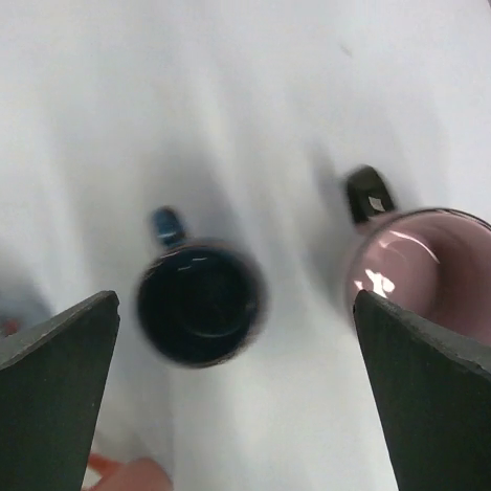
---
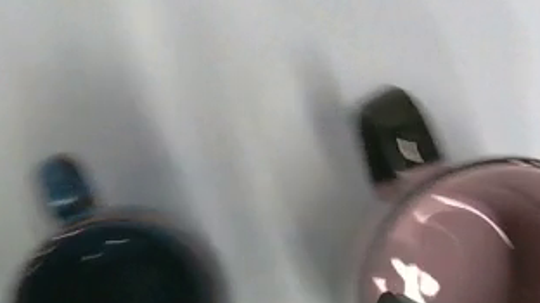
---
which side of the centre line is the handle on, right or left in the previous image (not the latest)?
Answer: Left.
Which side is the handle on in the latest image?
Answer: Left.
